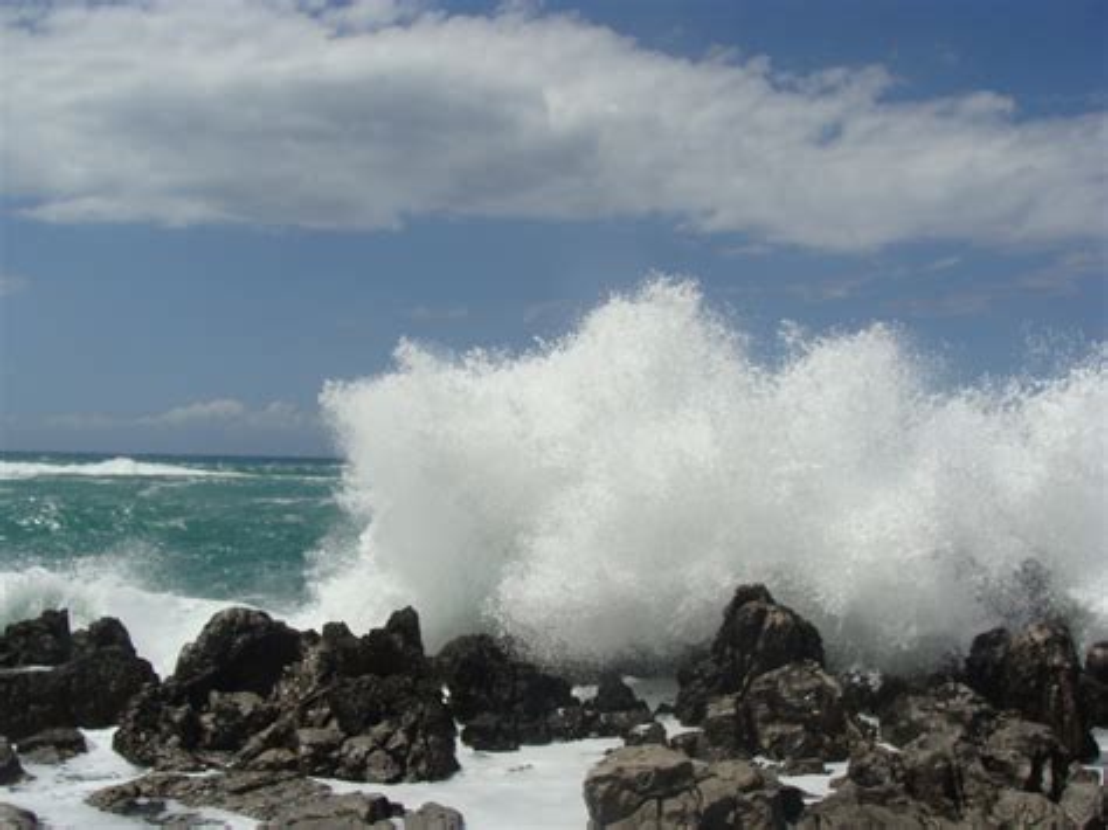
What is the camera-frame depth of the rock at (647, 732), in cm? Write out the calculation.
Edge pixels: (623, 735), (666, 734)
Real size across the line of sight: about 33.0 cm
Size in the image = sqrt((666 - 623)^2 + (735 - 734)^2) = 43 px
Focal length: about 1240 px
Depth = focal length * real size / size in the image = 1240 * 33.0 / 43 = 951.6 cm
